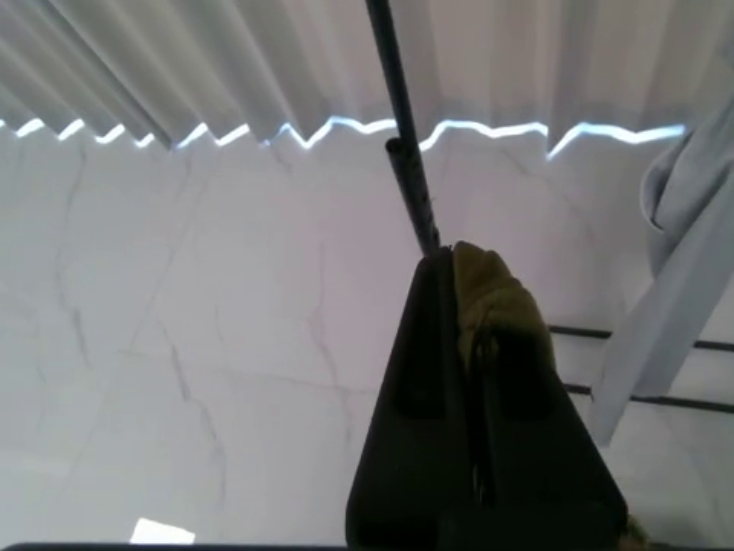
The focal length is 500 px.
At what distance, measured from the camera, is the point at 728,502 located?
0.948 meters

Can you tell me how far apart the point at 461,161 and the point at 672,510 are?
40.94 inches

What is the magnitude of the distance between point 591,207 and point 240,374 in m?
1.049

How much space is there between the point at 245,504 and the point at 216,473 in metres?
0.111

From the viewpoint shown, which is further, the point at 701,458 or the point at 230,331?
the point at 230,331

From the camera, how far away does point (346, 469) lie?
1.166 metres

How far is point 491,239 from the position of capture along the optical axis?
52.96 inches

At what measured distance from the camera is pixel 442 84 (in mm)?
1428

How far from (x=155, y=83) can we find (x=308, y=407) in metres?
1.121

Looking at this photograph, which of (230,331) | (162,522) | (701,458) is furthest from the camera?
(230,331)

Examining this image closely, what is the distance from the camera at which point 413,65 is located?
1355 mm

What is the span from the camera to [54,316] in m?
1.596

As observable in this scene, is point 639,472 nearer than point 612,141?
Yes

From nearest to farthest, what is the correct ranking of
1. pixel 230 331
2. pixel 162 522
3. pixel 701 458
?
pixel 701 458 → pixel 162 522 → pixel 230 331

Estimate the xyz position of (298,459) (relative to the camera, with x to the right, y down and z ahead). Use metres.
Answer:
(-0.161, 0.444, 1.215)

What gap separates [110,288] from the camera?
1592mm

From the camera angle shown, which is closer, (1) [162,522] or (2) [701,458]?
(2) [701,458]

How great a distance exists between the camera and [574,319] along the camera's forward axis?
1.202 meters

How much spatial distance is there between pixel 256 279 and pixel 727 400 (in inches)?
48.38

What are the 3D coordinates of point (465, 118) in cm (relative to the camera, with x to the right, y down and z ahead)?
(30.6, -48.5, 152.4)

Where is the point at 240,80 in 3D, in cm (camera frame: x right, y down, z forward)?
(-37.6, -58.6, 153.4)

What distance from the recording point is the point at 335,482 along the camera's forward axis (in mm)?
1167

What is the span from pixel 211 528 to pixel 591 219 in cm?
122.6
